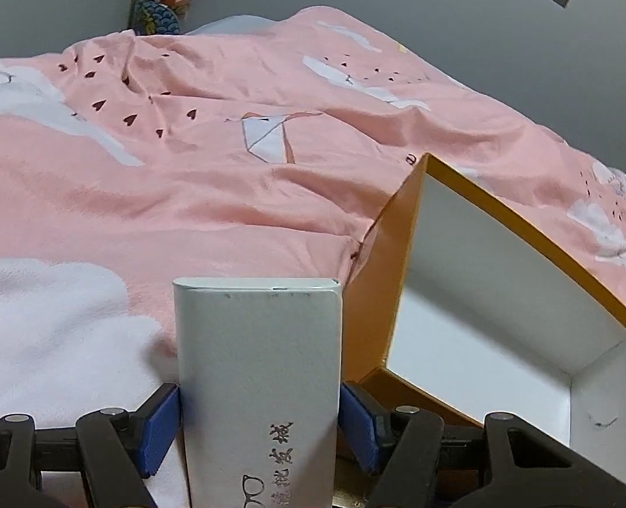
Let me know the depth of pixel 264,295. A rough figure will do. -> approximately 12 cm
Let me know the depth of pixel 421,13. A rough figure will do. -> approximately 169 cm
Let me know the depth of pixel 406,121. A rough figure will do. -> approximately 59 cm
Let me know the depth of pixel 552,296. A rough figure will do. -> approximately 37 cm
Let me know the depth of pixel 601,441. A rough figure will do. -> approximately 33 cm
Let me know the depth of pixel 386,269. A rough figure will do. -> approximately 26 cm
